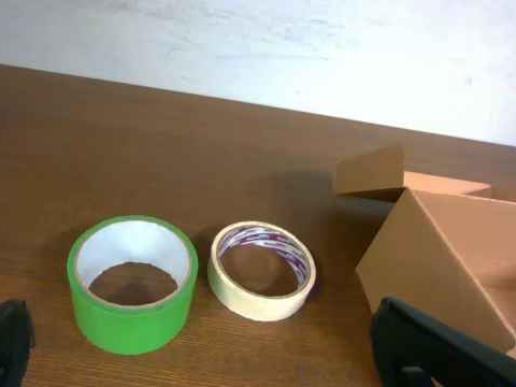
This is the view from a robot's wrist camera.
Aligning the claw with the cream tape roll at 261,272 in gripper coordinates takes 48 mm right and 129 mm down.
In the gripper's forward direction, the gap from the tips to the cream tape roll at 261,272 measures 181 mm.
